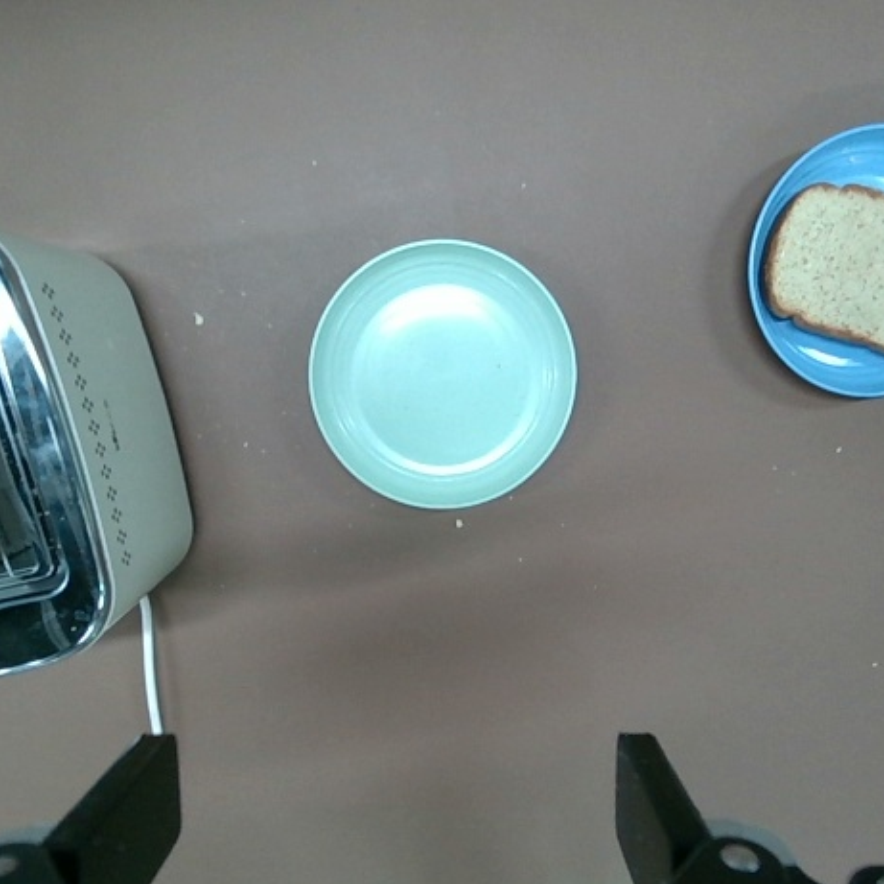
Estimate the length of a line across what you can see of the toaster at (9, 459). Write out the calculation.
True size ≈ 24.0 cm
Edge pixels: (9, 236), (9, 672)
Size in pixels = 672 − 236 = 436 px
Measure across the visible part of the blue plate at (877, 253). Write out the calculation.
True size ≈ 20.0 cm
Edge pixels: (877, 125), (877, 395)
Size in pixels = 395 − 125 = 270 px
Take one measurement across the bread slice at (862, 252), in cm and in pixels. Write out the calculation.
True size ≈ 10.9 cm
Edge pixels: (838, 336), (880, 193)
Size in pixels = √((880 − 838)² + (336 − 193)²) = 149 px
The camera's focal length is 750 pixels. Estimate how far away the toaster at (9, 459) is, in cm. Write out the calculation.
Depth = focal length × true size ÷ size in pixels = 750 × 24.0 ÷ 436 = 41.3 cm
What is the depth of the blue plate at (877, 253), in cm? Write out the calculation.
Depth = focal length × true size ÷ size in pixels = 750 × 20.0 ÷ 270 = 55.6 cm
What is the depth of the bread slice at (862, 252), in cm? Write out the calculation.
Depth = focal length × true size ÷ size in pixels = 750 × 10.9 ÷ 149 = 54.9 cm
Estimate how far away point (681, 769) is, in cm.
64.1
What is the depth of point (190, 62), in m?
0.53
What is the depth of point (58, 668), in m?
0.60
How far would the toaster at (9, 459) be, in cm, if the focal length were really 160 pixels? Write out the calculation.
Depth = focal length × true size ÷ size in pixels = 160 × 24.0 ÷ 436 = 8.8 cm
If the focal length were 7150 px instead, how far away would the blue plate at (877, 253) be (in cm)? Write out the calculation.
Depth = focal length × true size ÷ size in pixels = 7150 × 20.0 ÷ 270 = 529.6 cm
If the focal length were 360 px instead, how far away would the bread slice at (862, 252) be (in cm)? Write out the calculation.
Depth = focal length × true size ÷ size in pixels = 360 × 10.9 ÷ 149 = 26.3 cm
